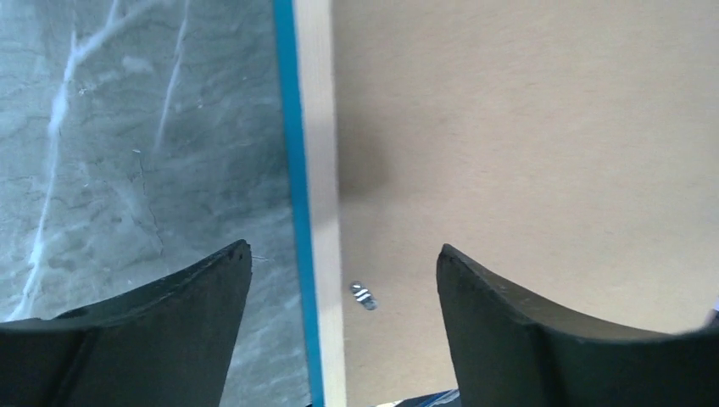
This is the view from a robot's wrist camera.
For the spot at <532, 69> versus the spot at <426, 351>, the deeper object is the spot at <426, 351>.
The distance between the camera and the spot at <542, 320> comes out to 73 mm.
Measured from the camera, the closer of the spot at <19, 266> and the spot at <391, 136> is the spot at <19, 266>.
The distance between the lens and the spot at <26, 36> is 109 mm.
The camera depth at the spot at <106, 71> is 122 mm.
